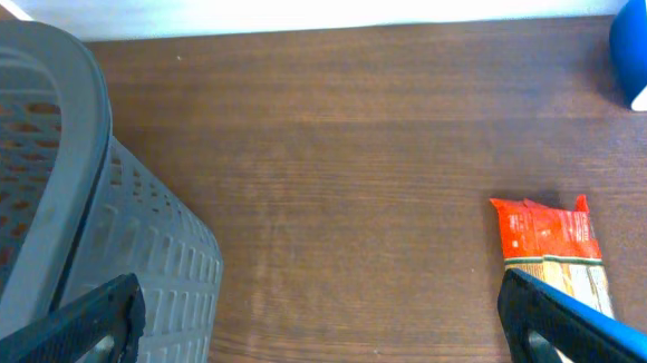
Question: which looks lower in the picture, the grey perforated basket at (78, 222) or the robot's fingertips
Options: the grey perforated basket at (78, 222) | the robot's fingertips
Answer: the robot's fingertips

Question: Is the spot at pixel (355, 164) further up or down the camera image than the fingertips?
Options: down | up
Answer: up

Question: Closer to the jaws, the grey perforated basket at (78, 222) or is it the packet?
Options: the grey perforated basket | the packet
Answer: the grey perforated basket

